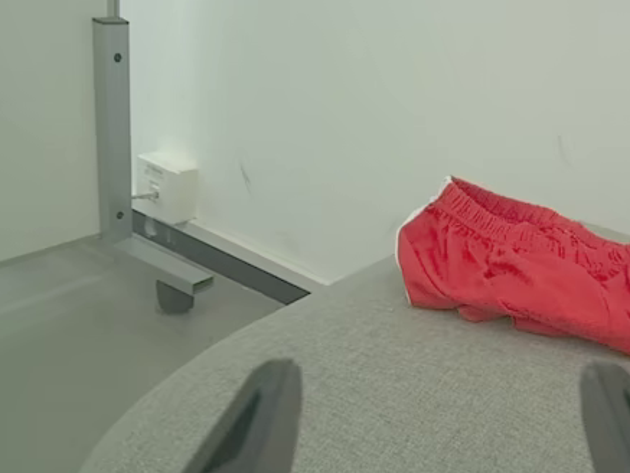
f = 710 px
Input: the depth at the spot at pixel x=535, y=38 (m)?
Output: Estimated at 0.799 m.
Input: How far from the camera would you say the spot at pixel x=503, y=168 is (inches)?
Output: I'd estimate 33.4 in.
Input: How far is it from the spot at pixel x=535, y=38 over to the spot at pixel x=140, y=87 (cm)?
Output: Close to 62.8 cm.
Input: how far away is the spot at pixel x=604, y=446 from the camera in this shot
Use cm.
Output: It's 8.5 cm away.
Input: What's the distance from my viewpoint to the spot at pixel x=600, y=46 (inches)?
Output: I'd say 29.8 in.
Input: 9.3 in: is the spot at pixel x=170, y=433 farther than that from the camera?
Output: yes
